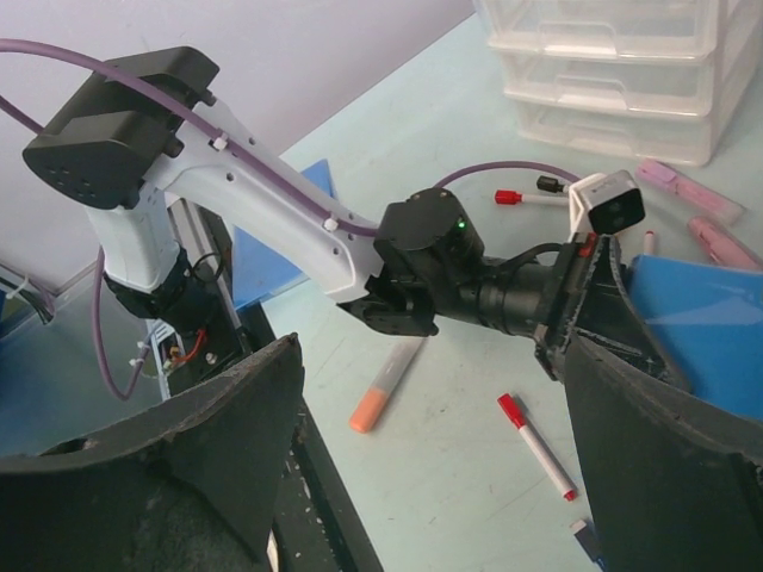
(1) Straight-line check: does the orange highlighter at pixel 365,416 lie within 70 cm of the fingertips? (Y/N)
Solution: Y
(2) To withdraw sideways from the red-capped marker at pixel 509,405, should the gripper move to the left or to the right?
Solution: Left
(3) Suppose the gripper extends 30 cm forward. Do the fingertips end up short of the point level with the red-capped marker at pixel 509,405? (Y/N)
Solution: N
